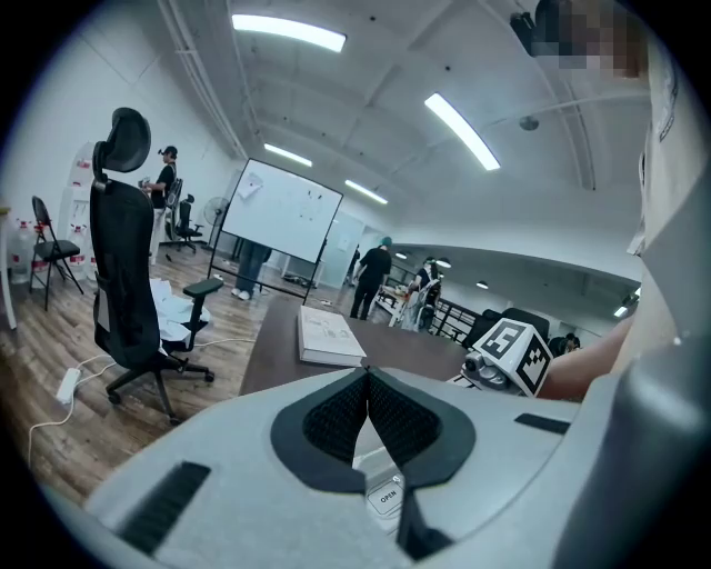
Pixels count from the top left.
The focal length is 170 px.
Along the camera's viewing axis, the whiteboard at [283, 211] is 1.69 metres out.
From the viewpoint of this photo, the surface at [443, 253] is 5.23 metres away.
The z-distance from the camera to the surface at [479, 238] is 2.75 metres.
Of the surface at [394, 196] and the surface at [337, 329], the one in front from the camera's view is the surface at [337, 329].
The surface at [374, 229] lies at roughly 5.16 metres from the camera.
